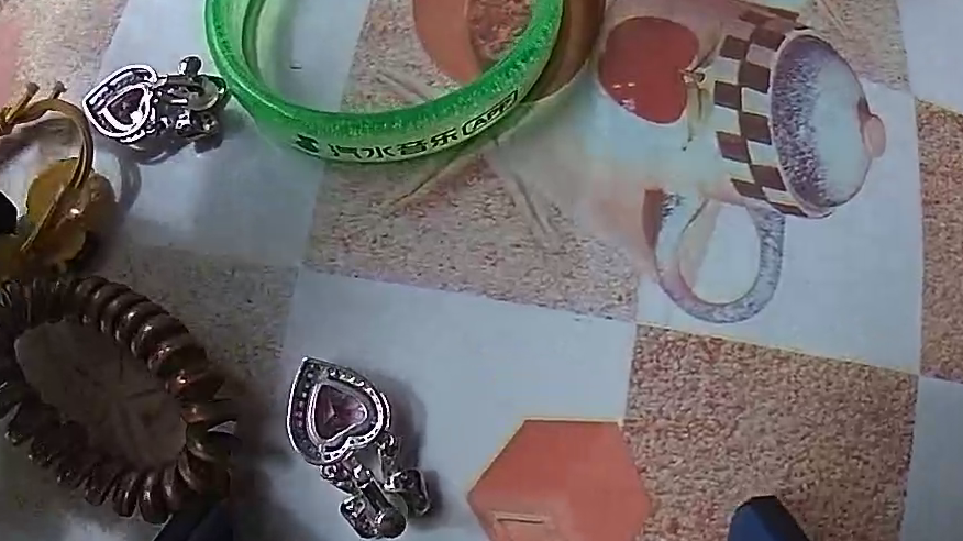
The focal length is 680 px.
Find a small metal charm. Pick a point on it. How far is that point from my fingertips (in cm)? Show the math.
Where the fingertips would meet: pixel (483, 510), depth ≈ 12.9 cm
Small metal charm: pixel (340, 419), depth ≈ 11.6 cm
Ahead = object depth - fingertip depth = 11.6 - 12.9 = -1.3 cm
Right of the fingertips ≈ -2.5 cm
Down from the fingertips ≈ -2.0 cm
Distance = √(ahead² + right² + down²) = √((-1.3)² + (-2.5)² + (-2.0)²) = 3.5 cm
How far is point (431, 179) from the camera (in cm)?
12.7
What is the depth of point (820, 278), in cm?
12.2
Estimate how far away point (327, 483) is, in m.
0.118
